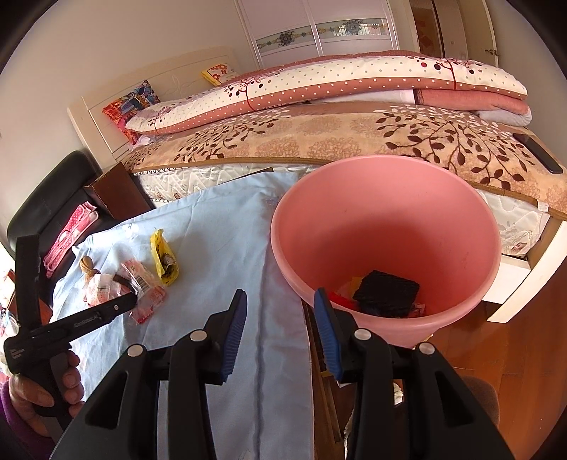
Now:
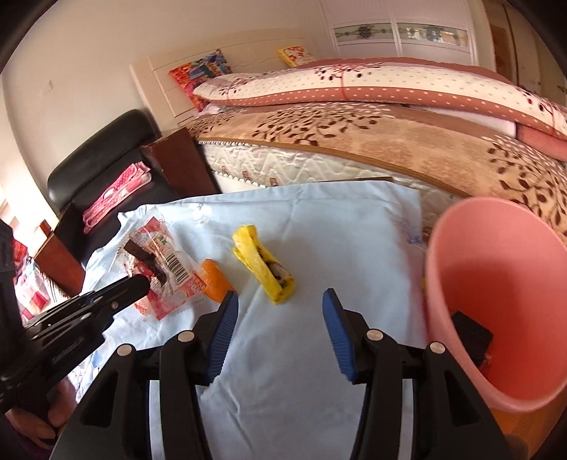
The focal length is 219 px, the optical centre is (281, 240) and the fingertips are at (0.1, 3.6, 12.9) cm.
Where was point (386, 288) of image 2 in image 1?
[250, 251]
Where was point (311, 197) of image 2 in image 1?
[205, 199]
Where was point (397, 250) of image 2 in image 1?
[261, 221]
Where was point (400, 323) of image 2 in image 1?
[258, 275]
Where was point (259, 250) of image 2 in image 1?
[157, 247]
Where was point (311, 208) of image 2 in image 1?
[205, 207]
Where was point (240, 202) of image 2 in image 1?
[157, 216]
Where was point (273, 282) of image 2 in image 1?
[160, 269]
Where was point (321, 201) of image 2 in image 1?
[212, 200]
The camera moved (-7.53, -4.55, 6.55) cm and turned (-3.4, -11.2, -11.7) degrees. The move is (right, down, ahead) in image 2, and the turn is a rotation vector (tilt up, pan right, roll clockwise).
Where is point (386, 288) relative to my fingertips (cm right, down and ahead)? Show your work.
Match in image 1: (250, 251)
Lens distortion: too large to triangulate
Estimated depth ≈ 16.6 cm
Right of the camera ≈ 8.8 cm
Down from the camera ≈ 4.0 cm
Offset = (right, down, depth) − fingertips = (8.8, 4.0, 16.6) − (0.1, 3.6, 12.9) = (8.7, 0.4, 3.7) cm
Between the fingers? no
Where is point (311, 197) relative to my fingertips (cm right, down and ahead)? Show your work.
Match in image 1: (205, 199)
Lens distortion: too large to triangulate
Estimated depth ≈ 27.3 cm
Right of the camera ≈ 3.8 cm
Down from the camera ≈ -5.5 cm
Offset = (right, down, depth) − fingertips = (3.8, -5.5, 27.3) − (0.1, 3.6, 12.9) = (3.7, -9.1, 14.4) cm
Between the fingers? no
